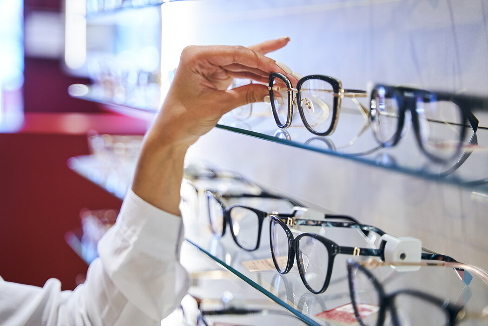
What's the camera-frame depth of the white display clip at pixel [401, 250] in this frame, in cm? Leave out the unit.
48.9
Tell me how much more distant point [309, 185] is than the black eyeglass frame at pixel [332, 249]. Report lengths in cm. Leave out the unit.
25.4
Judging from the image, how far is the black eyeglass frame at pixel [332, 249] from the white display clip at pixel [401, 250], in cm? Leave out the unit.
5.4
